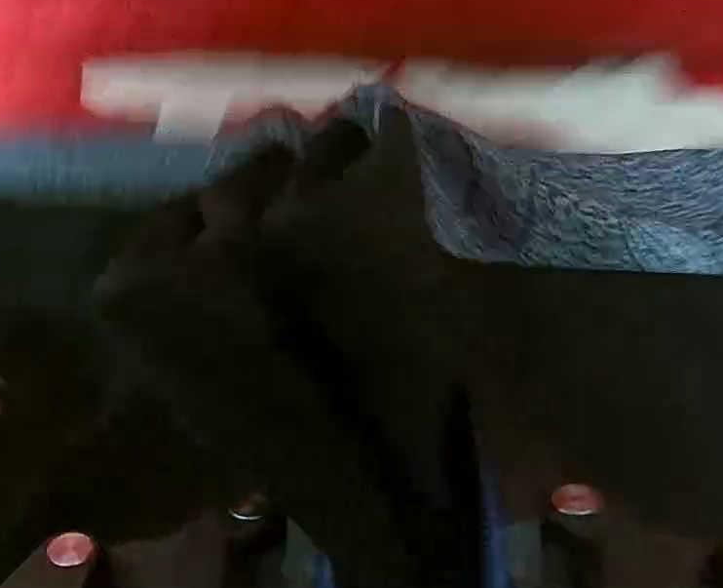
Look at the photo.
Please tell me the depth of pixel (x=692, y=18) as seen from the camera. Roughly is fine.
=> Approximately 0.19 metres
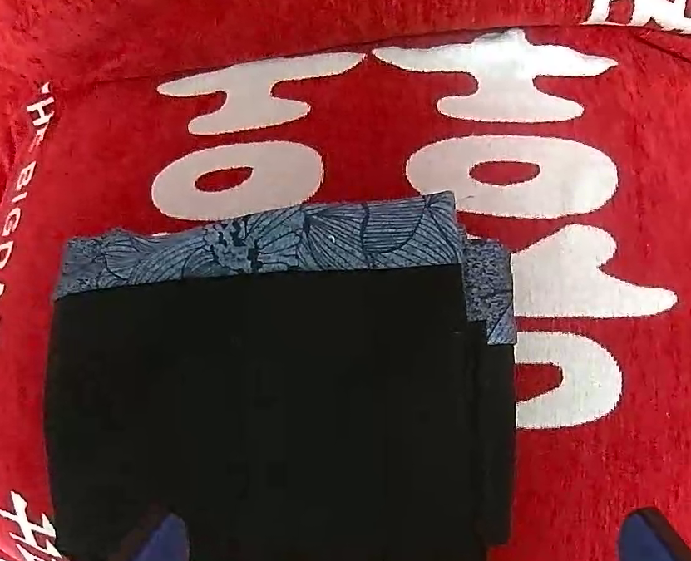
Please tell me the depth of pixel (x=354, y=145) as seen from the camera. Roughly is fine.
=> Approximately 0.35 metres
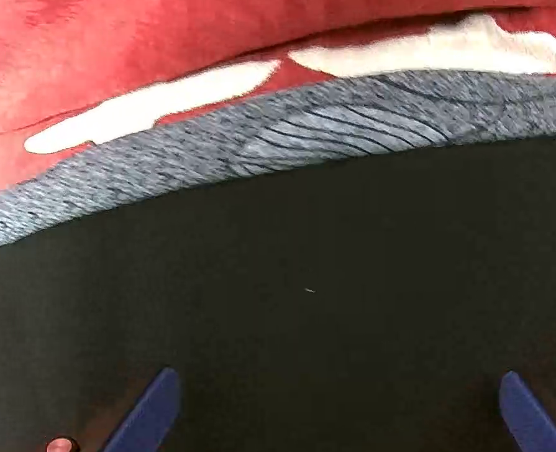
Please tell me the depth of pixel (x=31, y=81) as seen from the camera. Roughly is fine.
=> Approximately 0.21 metres
